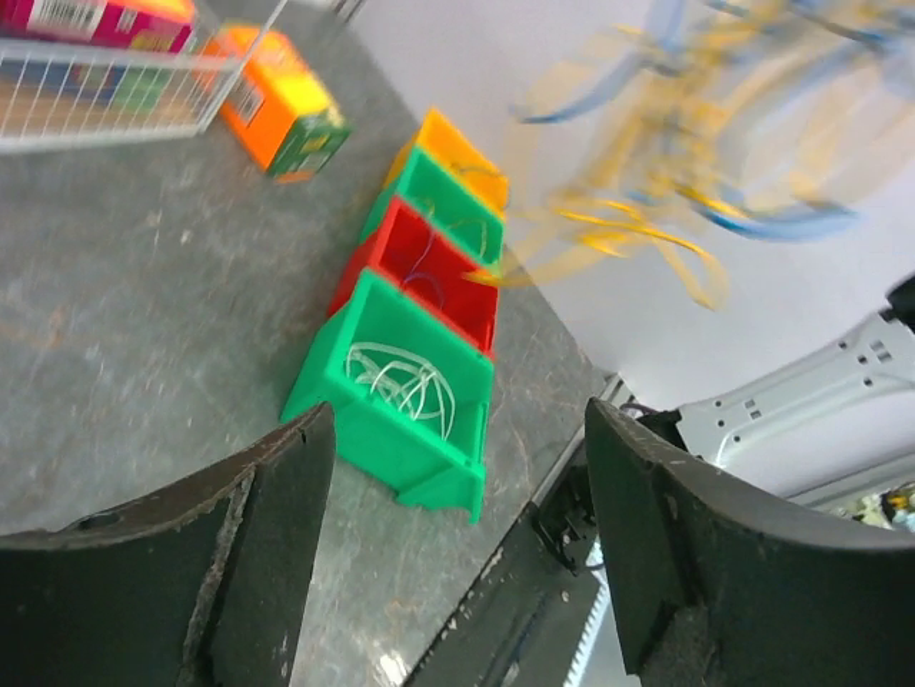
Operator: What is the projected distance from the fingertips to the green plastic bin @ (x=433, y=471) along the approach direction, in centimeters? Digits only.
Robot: 11.3
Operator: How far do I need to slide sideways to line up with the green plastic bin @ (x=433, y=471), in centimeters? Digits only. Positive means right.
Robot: -2.1
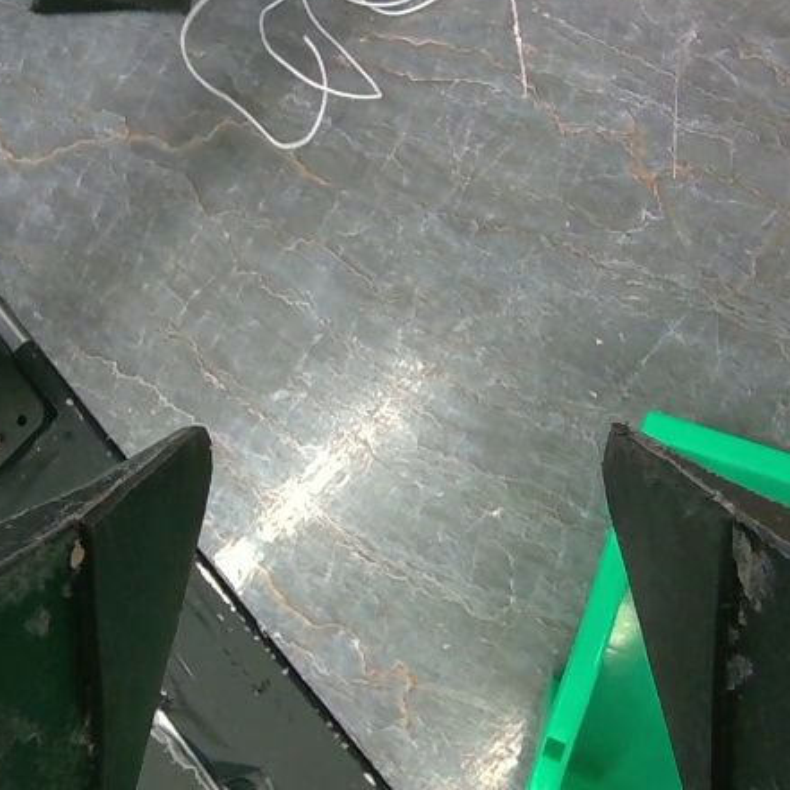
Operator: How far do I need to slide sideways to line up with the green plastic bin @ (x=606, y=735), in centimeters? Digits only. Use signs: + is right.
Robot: 8.6
